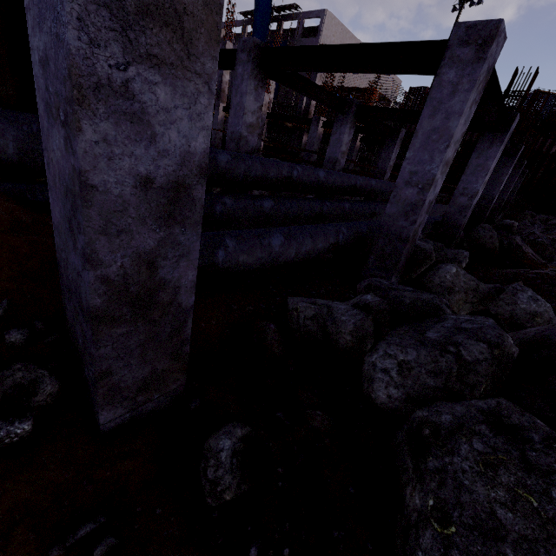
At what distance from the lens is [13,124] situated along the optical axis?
3.00m

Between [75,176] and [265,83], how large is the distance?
7630 mm

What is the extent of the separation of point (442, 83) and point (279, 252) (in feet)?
11.9

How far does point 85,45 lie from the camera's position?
0.99 meters

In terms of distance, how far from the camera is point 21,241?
7.80 ft

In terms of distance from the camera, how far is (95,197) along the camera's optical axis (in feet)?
3.99

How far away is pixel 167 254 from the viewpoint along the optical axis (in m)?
1.59

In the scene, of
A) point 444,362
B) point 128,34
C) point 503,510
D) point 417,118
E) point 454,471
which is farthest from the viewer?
point 417,118

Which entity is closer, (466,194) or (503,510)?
(503,510)

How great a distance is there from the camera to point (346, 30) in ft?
130

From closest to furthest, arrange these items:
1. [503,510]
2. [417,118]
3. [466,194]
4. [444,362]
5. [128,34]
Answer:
[128,34], [503,510], [444,362], [466,194], [417,118]

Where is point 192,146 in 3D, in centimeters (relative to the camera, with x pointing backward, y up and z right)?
(-143, 68, -44)

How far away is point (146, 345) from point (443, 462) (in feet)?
6.46

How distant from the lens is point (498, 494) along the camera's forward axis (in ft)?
4.85

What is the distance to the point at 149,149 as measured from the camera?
1.29m

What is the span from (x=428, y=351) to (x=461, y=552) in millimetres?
1277

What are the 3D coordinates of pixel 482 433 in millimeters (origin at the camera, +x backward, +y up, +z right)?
(-1711, -960, 1259)

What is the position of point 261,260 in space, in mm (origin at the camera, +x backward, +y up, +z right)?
(-4371, 280, -266)

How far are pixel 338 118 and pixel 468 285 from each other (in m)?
8.36

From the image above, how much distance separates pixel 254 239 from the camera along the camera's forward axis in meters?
4.28

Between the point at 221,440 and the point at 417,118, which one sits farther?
the point at 417,118

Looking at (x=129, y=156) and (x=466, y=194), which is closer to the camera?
(x=129, y=156)

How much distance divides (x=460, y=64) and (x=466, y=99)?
0.51 metres
